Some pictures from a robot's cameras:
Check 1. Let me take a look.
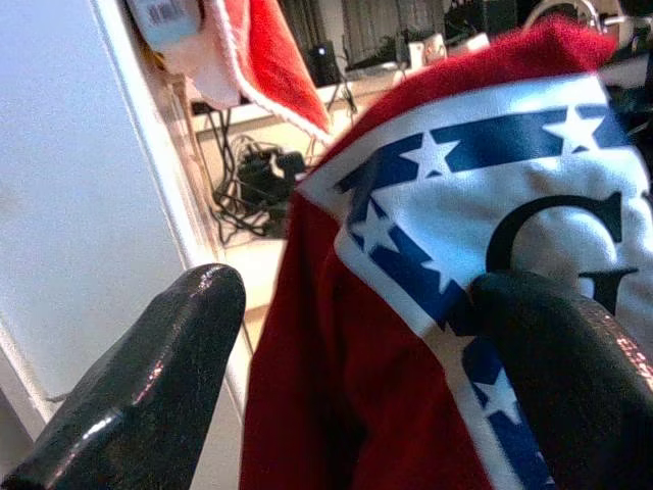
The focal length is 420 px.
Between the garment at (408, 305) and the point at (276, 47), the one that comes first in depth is the garment at (408, 305).
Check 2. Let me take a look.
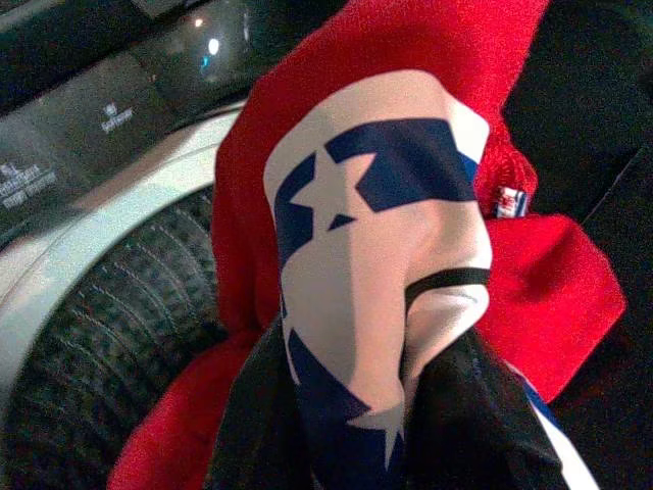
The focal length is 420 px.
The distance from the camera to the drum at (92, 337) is 37.5 cm.
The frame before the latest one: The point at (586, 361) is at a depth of 6.5 cm.
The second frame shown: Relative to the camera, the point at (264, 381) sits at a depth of 6.2 cm.
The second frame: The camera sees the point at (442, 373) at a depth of 6.1 cm.
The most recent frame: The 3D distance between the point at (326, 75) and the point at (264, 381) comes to 5.2 cm.
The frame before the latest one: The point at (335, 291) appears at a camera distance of 11.3 cm.
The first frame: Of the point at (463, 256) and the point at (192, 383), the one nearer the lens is the point at (192, 383).
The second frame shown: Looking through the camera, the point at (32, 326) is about 32.8 cm away.
